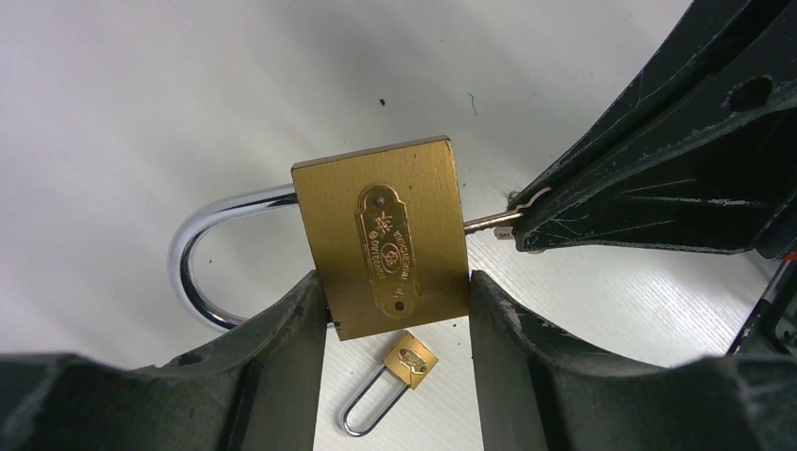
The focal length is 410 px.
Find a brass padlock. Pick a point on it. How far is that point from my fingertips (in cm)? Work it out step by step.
Where the fingertips would meet: at (399, 277), depth ~ 14.9 cm
Brass padlock: at (380, 206), depth ~ 12.7 cm
Ahead = object depth - fingertip depth = 12.7 - 14.9 = -2.2 cm
Right of the fingertips ~ -0.6 cm
Down from the fingertips ~ -2.5 cm
Total distance = sqrt(ahead**2 + right**2 + down**2) = sqrt((-2.2)**2 + (-0.6)**2 + (-2.5)**2) = 3.4 cm
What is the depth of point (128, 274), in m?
0.231
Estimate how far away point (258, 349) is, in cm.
8.0
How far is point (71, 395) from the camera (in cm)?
3.7
